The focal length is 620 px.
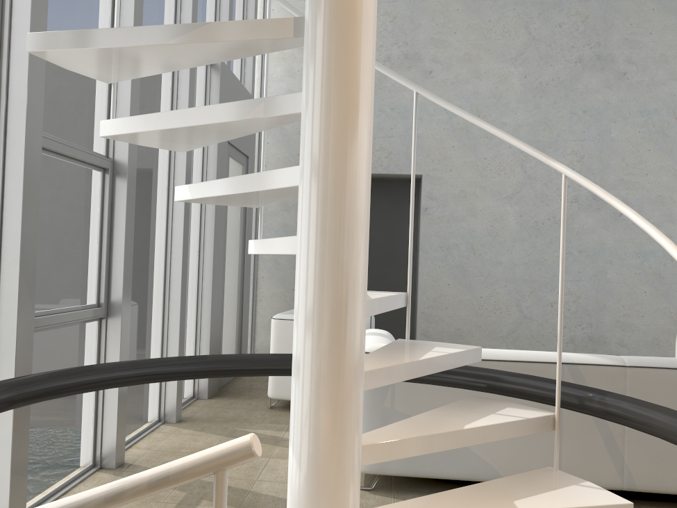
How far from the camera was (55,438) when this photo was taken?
282cm

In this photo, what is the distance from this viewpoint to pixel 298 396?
164cm

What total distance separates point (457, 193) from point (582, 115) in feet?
5.12

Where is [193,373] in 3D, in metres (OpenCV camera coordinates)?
(-0.61, 0.50, 2.57)

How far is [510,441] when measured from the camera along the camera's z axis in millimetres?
2965

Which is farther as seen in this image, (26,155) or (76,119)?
(76,119)

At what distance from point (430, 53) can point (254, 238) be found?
2810 mm

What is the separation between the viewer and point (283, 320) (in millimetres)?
4542

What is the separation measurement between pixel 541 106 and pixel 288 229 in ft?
9.98

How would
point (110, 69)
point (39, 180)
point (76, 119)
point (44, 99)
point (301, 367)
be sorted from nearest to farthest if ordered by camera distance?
point (301, 367), point (110, 69), point (39, 180), point (44, 99), point (76, 119)

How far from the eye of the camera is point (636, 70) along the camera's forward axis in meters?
6.56

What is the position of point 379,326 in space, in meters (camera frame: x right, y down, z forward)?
(0.47, 0.83, 7.09)

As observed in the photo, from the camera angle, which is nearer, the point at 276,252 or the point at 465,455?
the point at 276,252

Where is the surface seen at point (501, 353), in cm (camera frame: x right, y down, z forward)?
(79, 48, 301)

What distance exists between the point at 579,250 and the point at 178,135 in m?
5.46

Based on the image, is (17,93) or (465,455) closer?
(17,93)

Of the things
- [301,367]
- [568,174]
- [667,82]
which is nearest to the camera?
[301,367]

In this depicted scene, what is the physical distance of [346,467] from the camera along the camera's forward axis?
5.31 ft

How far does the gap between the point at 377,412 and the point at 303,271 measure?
5.21ft

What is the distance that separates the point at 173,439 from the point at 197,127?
7.91 feet

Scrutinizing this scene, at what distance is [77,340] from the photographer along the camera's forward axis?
9.80ft

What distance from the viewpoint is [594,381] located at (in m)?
2.94

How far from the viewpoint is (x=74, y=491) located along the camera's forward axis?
9.45ft
